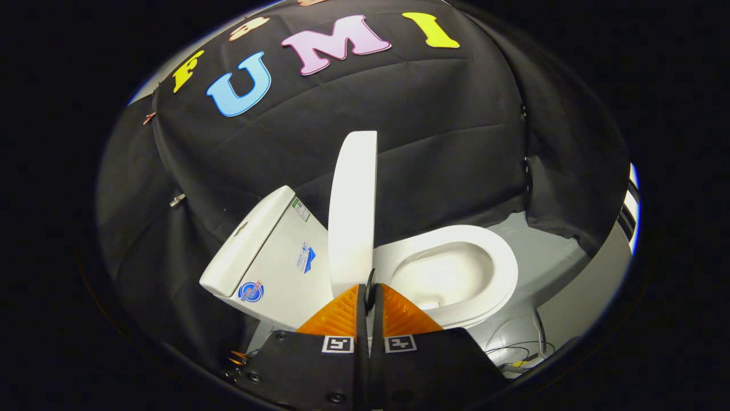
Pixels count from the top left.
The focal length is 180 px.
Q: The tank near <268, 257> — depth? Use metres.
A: 0.313 m
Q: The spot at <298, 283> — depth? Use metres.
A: 0.360 m
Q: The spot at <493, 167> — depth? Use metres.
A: 0.798 m
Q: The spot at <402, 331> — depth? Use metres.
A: 0.074 m
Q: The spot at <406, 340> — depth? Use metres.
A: 0.061 m
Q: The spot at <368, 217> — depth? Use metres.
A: 0.141 m
